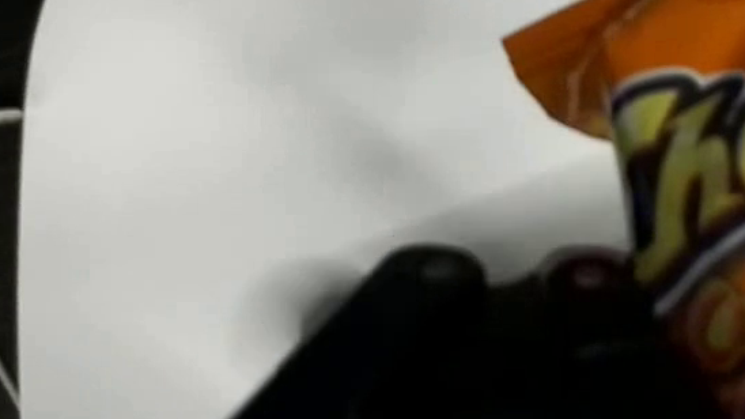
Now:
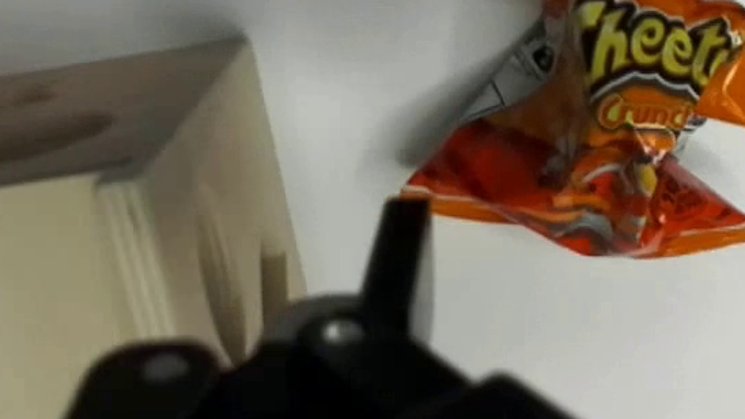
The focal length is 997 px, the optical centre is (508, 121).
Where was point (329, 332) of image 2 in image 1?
on the gripper
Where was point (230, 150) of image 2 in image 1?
out of view
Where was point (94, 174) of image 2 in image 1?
out of view
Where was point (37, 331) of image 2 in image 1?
out of view
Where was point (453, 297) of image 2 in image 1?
out of view
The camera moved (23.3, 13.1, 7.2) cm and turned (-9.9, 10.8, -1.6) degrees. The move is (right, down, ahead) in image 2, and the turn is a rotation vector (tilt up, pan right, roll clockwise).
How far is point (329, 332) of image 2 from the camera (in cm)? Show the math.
Match in image 1: it moves with the camera, so can't triangulate
Depth by eye ≈ 11.4 cm
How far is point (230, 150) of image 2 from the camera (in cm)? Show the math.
Match in image 1: out of view, so can't triangulate
Depth by eye ≈ 28.3 cm
